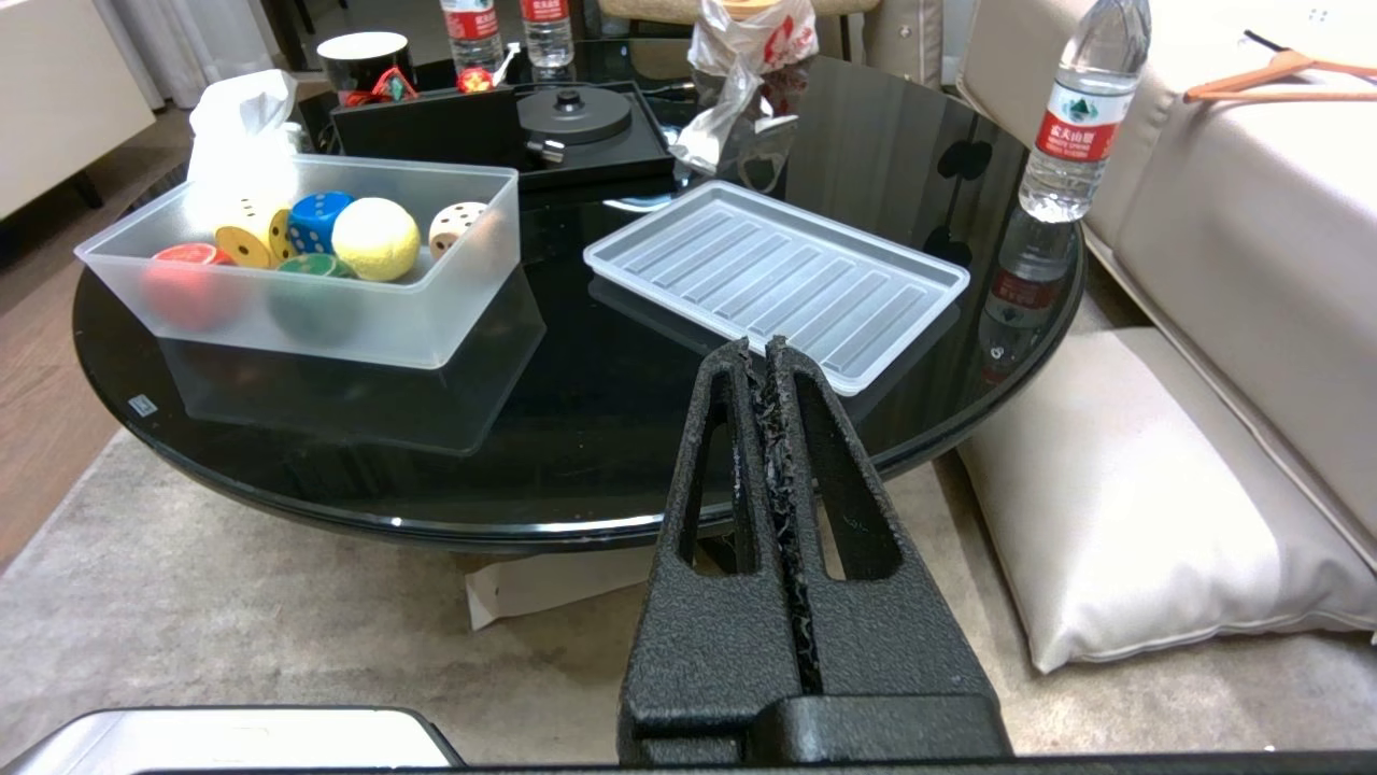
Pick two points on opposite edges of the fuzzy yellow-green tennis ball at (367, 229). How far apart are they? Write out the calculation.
True size ≈ 6.4 cm
Edges: (345, 207), (408, 270)
Apparent size = √((408 − 345)² + (270 − 207)²) = 89 px
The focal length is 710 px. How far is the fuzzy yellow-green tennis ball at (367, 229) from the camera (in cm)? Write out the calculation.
Depth = focal length × true size / apparent size = 710 × 6.4 / 89 = 51.1 cm
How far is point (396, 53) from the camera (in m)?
0.704
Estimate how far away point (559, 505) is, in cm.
40.5
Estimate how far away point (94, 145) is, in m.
1.486
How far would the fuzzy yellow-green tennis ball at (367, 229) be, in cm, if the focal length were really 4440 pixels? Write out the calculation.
Depth = focal length × true size / apparent size = 4440 × 6.4 / 89 = 319.3 cm
